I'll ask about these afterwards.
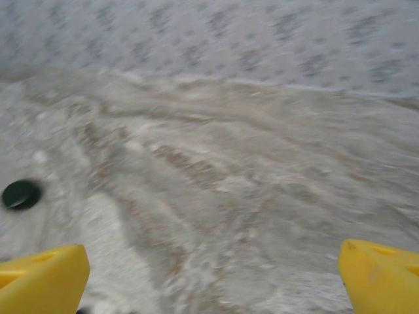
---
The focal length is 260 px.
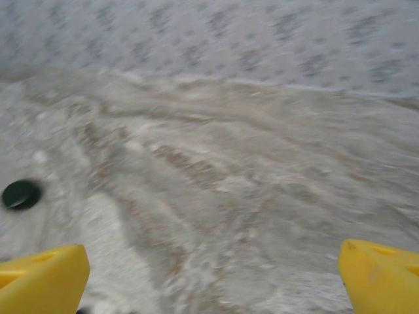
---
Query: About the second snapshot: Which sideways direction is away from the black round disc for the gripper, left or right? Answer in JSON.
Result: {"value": "right"}
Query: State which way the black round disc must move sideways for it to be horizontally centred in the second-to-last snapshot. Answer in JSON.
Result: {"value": "right"}
